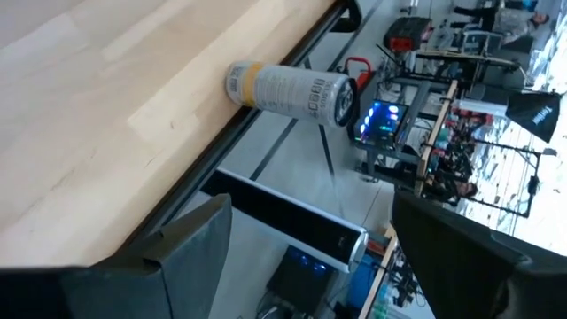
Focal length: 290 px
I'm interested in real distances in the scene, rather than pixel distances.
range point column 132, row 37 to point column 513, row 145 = 416 cm.
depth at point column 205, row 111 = 35 cm.
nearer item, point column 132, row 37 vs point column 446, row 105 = Point column 132, row 37.
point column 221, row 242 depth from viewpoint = 9 cm.
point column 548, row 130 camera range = 236 cm.
